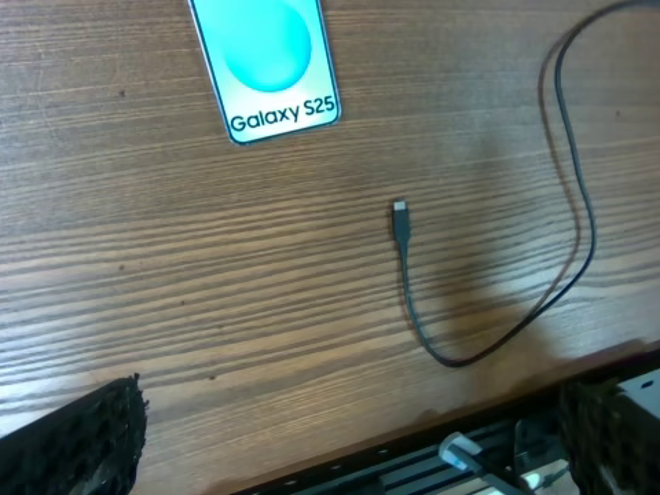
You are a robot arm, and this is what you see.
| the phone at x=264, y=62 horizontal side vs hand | Left. |
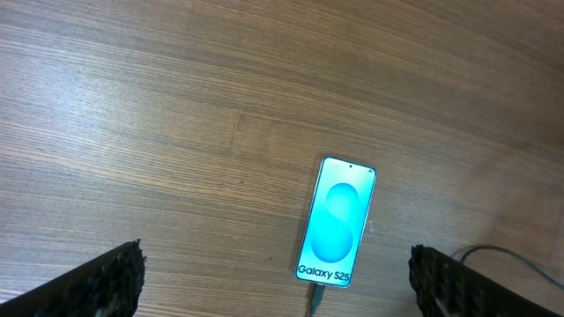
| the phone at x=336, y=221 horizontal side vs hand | Right. |
